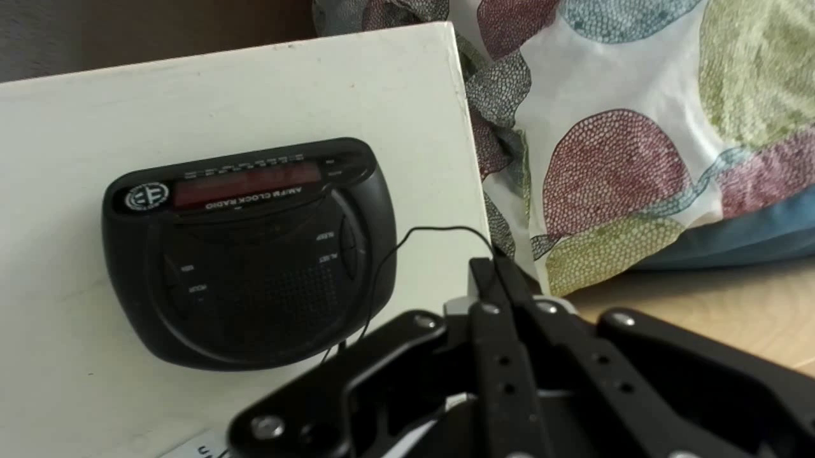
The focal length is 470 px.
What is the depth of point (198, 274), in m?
0.211
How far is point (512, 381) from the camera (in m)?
0.091
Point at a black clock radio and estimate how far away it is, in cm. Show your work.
Position in the image: (250, 234)
Endpoints: (112, 284), (395, 237)
Apparent span = sqrt((395 - 112)^2 + (284 - 237)^2) = 287 px
Real span: about 13.2 cm
Distance from the camera = focal length * real span / apparent span = 470 * 13.2 / 287 = 21.6 cm
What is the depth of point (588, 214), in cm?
37.5
